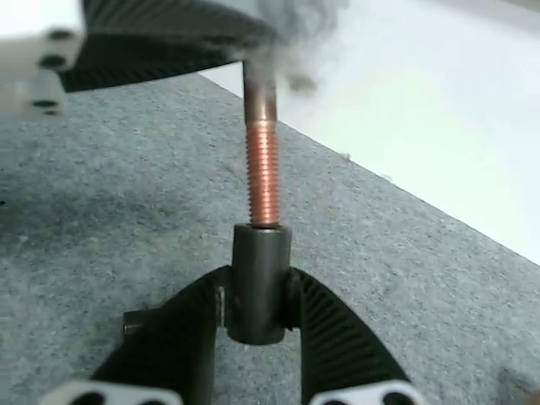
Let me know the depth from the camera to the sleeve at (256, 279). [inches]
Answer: I'd estimate 4.7 in.
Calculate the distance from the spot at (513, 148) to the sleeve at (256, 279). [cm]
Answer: Looks like 38.2 cm.
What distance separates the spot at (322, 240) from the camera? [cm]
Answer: It's 35.0 cm away.
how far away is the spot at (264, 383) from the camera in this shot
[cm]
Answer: Its depth is about 21.8 cm.
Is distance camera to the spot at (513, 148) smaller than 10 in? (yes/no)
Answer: No.
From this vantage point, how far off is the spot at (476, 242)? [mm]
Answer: It's 421 mm away.
